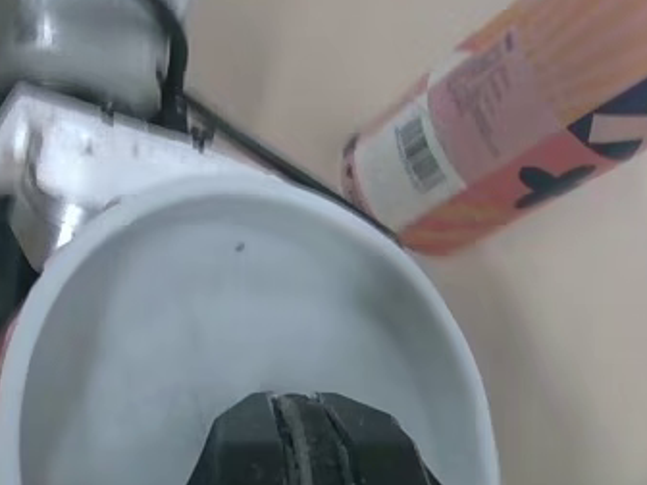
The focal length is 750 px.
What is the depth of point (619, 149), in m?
0.224
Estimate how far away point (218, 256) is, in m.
0.108
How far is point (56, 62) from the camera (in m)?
0.182
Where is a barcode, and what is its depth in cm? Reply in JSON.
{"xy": [424, 166], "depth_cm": 26.8}
